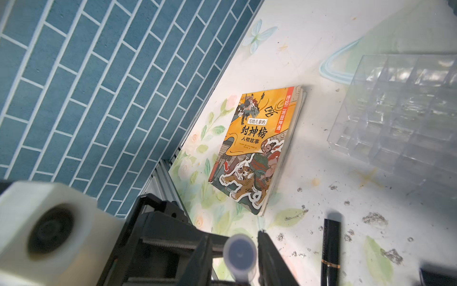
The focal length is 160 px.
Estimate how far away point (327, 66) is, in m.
0.300
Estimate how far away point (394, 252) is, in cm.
18.0
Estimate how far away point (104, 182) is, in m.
0.547
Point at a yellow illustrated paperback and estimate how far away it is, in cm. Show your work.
Pixel: (245, 173)
Opposite edges: (234, 199), (278, 89)
Span in the image = √((278 - 234)² + (199 - 89)²) = 118 px
Physical span ≈ 22.8 cm
Depth = focal length × physical span / span in the image = 160 × 22.8 / 118 = 30.9 cm
